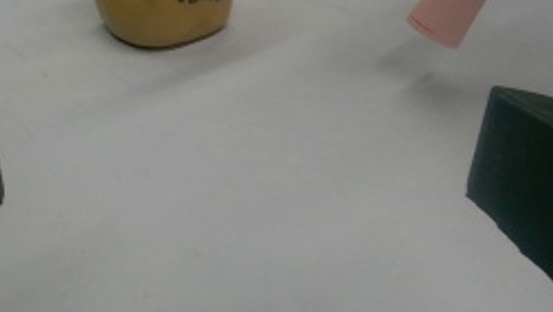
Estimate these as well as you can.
Find the distance between point 231,179 and the camera. (in inches)
7.8 in.
Find the distance between point 84,3 and the camera. (in inches)
12.3 in.
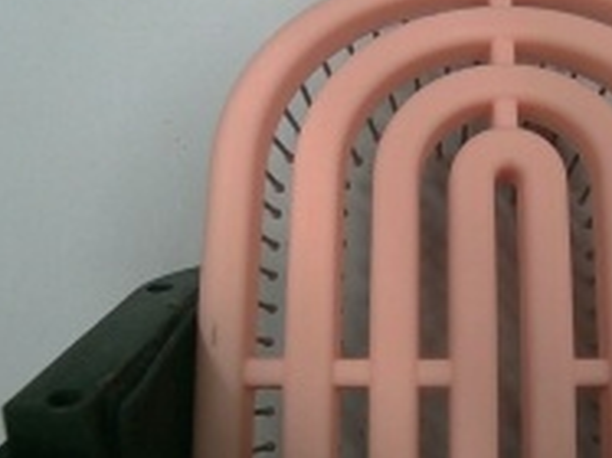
Find the distance between point 299,233 and the camera. (in inches)
3.2 in.
Find the distance between point 27,423 and the camera. (in inches)
2.6 in.
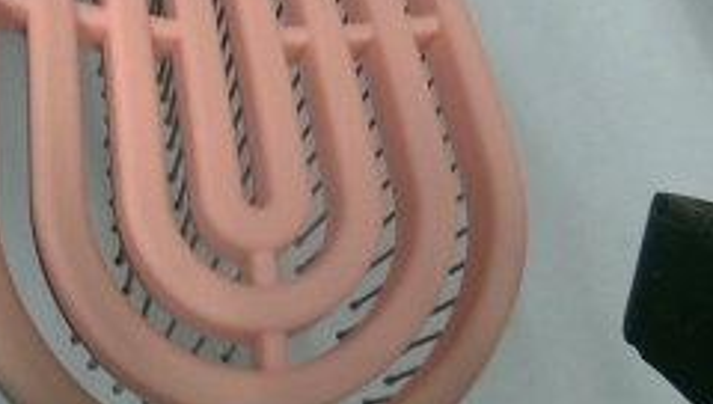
Find the distance between point 75,185 and the camera. (in inches)
2.7 in.
Find the distance between point 577,399 and the camera. (in inches)
7.4 in.
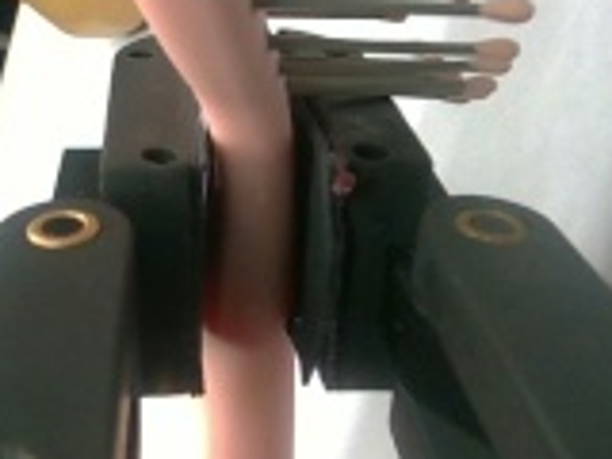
Find the distance between point 47,101 and the camera. (in inches)
13.4 in.
Find the distance between point 212,89 and the camera. (in inches)
3.2 in.
